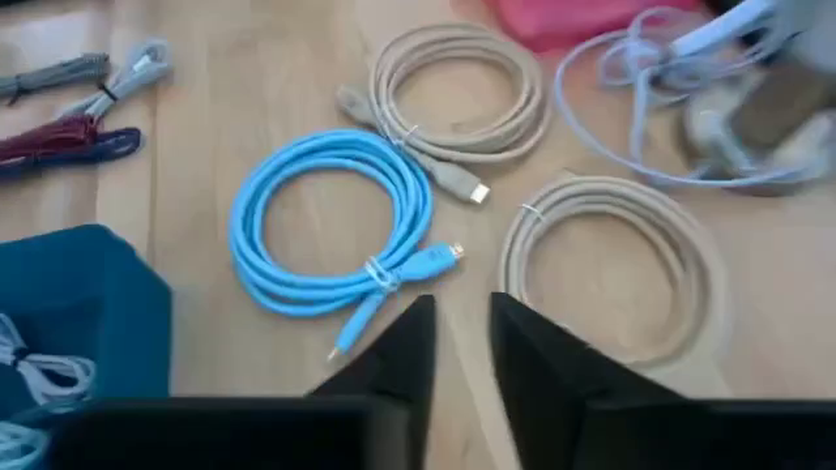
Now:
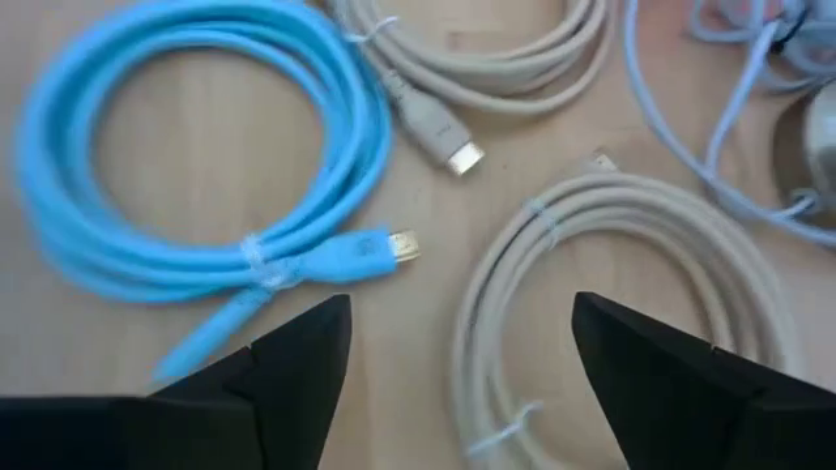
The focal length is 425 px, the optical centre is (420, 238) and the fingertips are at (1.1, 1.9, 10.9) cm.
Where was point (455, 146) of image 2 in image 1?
[471, 188]
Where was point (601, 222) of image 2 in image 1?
[573, 208]
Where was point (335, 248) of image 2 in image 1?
[417, 259]
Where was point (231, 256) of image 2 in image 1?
[360, 274]
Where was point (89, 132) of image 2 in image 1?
[262, 222]
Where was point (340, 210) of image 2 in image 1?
[413, 239]
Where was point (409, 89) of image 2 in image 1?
[436, 162]
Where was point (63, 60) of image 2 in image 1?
[248, 186]
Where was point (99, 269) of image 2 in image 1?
[283, 298]
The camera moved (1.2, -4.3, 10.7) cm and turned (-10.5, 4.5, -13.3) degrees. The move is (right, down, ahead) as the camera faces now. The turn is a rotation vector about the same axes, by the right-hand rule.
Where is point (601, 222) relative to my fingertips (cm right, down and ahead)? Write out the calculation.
Same point in image 1: (573, 208)
Lens distortion: small
Without the rotation = (573, 208) rotated by (10.5, -4.5, 13.3) degrees = (551, 163)
Parallax in y = 163 − 222 = -59 px
Pixels from centre = 163 − 238 = -75 px
Depth = (focal length × move down − pixels from centre × move ahead) / parallax = (425 × (-4.3) − (-75) × 10.7) / (-59) = (-1827.5 − (-802.5)) / (-59) = -1025 / (-59) = 17.4 cm
Right of the camera = (x − centre x) × depth / focal length = (601 − 420) × 17.4 / 425 = 7.4 cm
Down from the camera = (y − centre y) × depth / focal length = (222 − 238) × 17.4 / 425 = -0.7 cm
Offset = (right, down, depth) − fingertips = (7.4, -0.7, 17.4) − (1.1, 1.9, 10.9) = (6.3, -2.6, 6.5) cm
Is that point where the fingertips would close? no
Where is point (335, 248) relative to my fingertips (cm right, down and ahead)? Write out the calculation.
Same point in image 1: (417, 259)
Lens distortion: small
Without the rotation = (417, 259) rotated by (10.5, -4.5, 13.3) degrees = (388, 176)
Parallax in y = 176 − 248 = -72 px
Pixels from centre = 176 − 238 = -62 px
Depth = (focal length × move down − pixels from centre × move ahead) / parallax = (425 × (-4.3) − (-62) × 10.7) / (-72) = (-1827.5 − (-663.4)) / (-72) = -1164.1 / (-72) = 16.2 cm
Right of the camera = (x − centre x) × depth / focal length = (335 − 420) × 16.2 / 425 = -3.2 cm
Down from the camera = (y − centre y) × depth / focal length = (248 − 238) × 16.2 / 425 = 0.4 cm
Offset = (right, down, depth) − fingertips = (-3.2, 0.4, 16.2) − (1.1, 1.9, 10.9) = (-4.3, -1.5, 5.3) cm
Is that point where the fingertips would close? no
